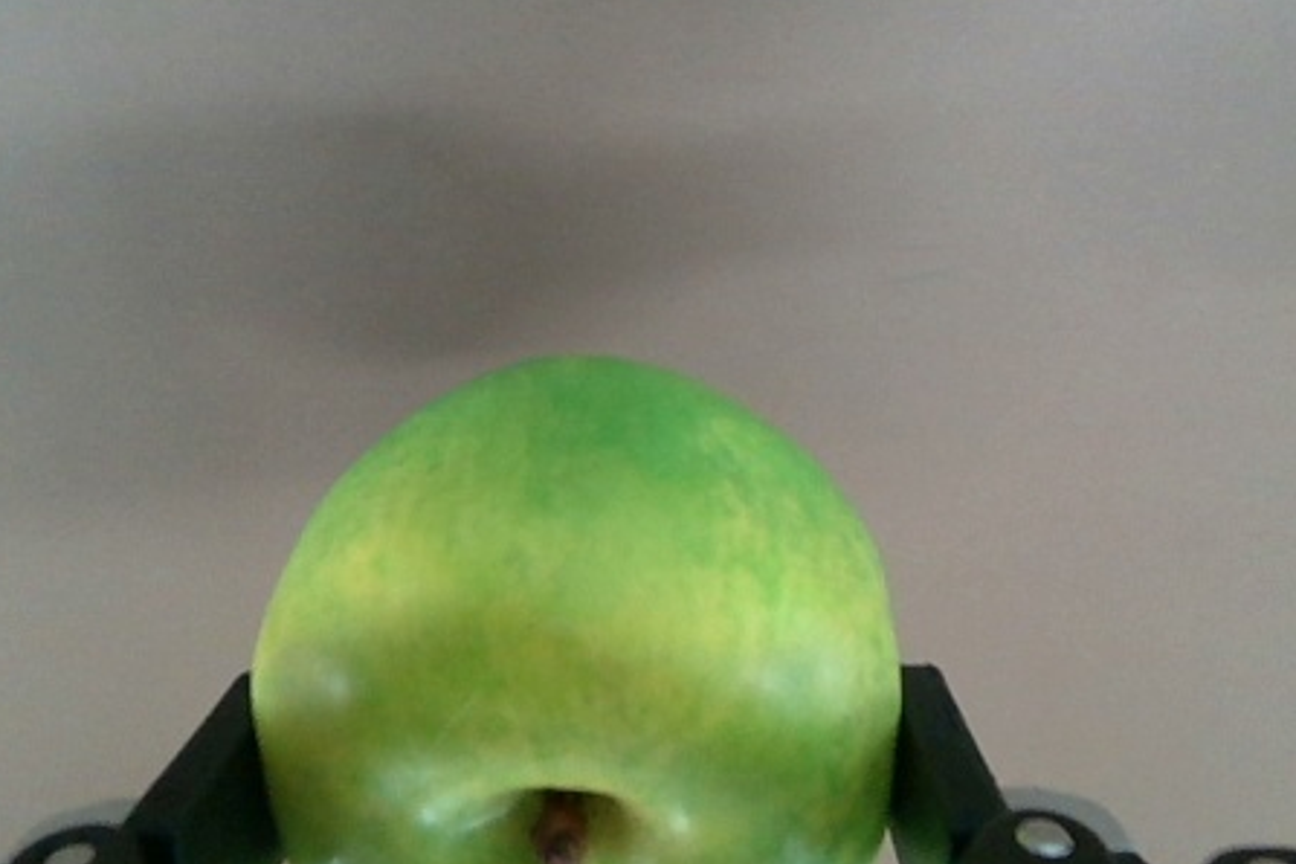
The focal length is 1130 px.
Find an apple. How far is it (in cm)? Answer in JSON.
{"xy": [578, 694], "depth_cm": 11.5}
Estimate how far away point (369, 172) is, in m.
0.341
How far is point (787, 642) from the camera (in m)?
0.121
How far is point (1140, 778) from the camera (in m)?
0.441
